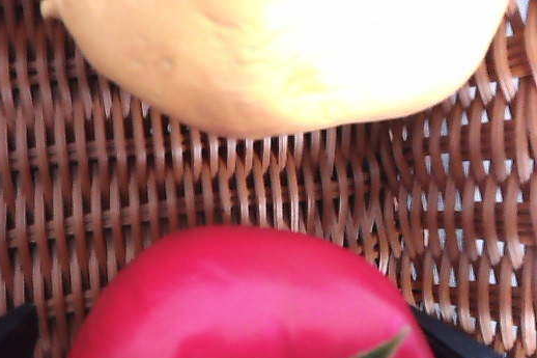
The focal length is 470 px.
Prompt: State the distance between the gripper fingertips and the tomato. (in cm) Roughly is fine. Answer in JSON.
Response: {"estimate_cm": 5}

